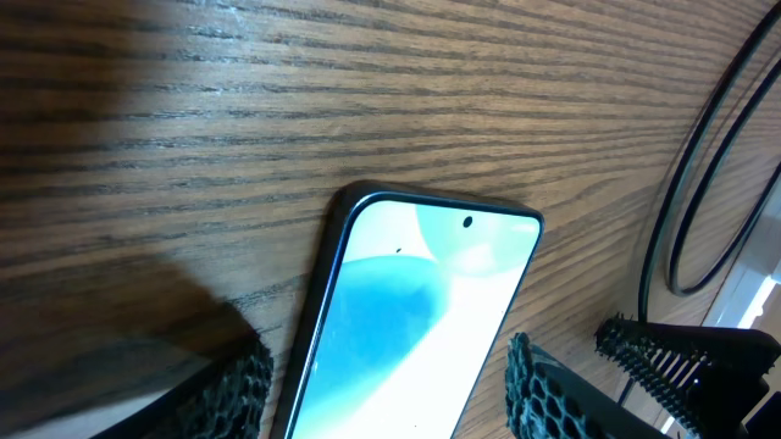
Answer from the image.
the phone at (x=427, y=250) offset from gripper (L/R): right 1.0 cm
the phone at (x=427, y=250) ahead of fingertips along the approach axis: 2.0 cm
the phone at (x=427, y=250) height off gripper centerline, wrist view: up 1.9 cm
